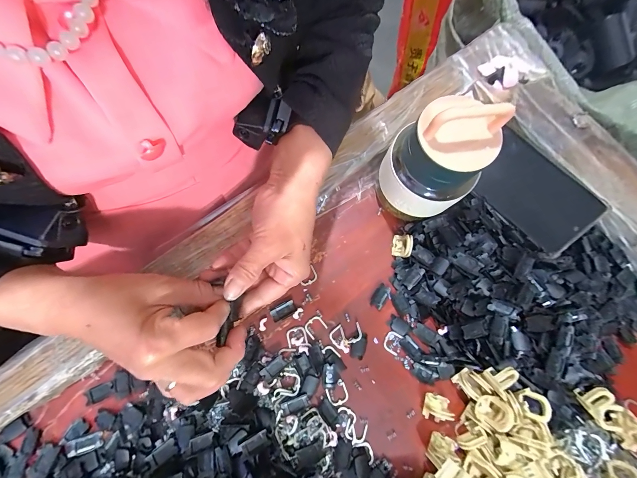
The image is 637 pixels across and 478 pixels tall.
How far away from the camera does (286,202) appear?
223 mm

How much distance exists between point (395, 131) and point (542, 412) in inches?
11.23

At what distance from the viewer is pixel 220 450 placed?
0.233 metres

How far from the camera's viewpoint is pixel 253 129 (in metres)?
0.247

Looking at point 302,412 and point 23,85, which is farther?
point 302,412

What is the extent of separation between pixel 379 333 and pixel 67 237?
0.886 feet

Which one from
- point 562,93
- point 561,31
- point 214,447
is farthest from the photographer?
point 561,31

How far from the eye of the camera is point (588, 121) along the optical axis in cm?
29.6

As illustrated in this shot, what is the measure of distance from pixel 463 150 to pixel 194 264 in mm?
245

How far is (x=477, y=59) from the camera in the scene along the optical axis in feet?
1.084

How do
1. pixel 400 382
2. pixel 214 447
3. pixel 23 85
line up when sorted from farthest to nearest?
1. pixel 400 382
2. pixel 214 447
3. pixel 23 85

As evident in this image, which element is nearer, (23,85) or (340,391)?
(23,85)

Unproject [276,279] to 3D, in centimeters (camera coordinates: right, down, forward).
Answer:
(-3.5, 3.3, 24.1)

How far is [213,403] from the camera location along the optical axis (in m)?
0.253

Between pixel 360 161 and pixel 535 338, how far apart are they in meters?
0.223

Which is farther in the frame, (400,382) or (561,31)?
(561,31)

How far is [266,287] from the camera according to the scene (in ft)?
0.796

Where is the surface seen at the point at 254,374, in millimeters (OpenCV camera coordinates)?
(-57, 121, 258)

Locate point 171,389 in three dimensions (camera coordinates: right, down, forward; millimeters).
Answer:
(-104, 106, 205)

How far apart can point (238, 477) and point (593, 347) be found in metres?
0.330

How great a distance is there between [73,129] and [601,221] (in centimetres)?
42.8

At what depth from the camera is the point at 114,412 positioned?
0.253m

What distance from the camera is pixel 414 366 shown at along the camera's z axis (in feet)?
0.881
